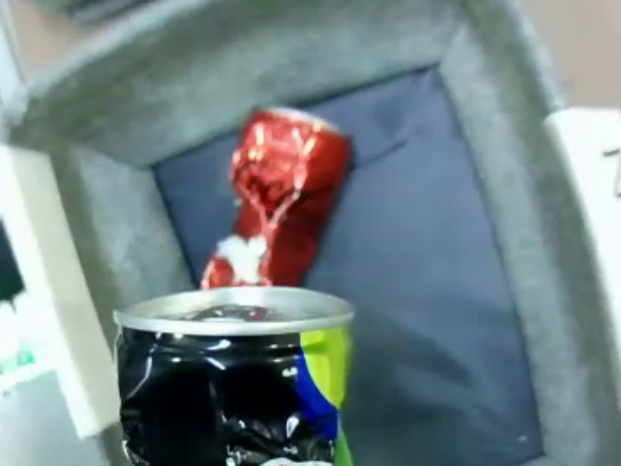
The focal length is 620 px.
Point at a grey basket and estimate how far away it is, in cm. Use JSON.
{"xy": [367, 0], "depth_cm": 25.0}
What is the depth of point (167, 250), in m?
0.332
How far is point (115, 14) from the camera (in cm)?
32.6
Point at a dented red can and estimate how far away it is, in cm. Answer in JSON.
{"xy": [292, 157], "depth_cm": 26.1}
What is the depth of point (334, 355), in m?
0.119
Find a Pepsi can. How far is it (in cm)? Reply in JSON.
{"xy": [232, 375], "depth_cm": 11.4}
